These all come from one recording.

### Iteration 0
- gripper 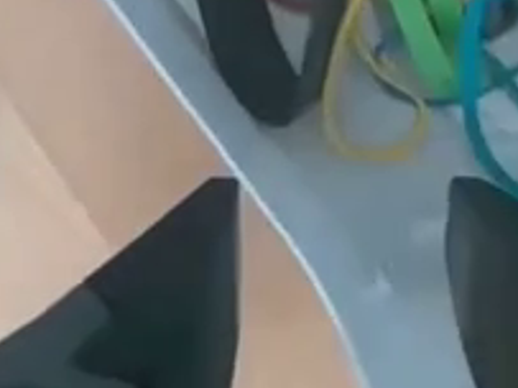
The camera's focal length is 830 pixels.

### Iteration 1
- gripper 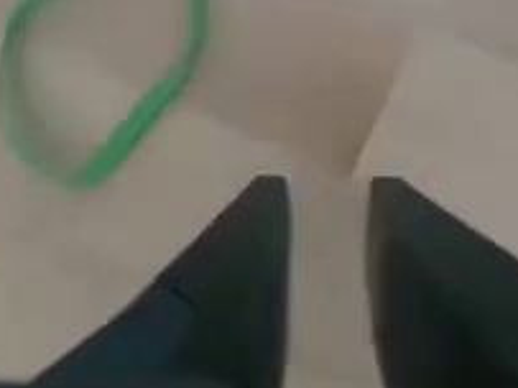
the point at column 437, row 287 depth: 0.077 m
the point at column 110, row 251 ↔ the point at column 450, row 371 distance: 0.159 m
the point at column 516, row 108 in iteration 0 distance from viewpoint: 0.209 m
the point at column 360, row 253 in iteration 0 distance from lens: 0.218 m
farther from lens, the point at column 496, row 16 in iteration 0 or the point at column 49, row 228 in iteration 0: the point at column 49, row 228 in iteration 0
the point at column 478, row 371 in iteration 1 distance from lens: 0.069 m
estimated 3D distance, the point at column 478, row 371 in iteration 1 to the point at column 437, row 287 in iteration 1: 0.010 m
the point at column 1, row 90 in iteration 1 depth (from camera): 0.217 m
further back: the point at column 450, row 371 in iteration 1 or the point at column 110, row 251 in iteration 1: the point at column 110, row 251 in iteration 1
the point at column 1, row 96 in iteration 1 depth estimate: 0.217 m
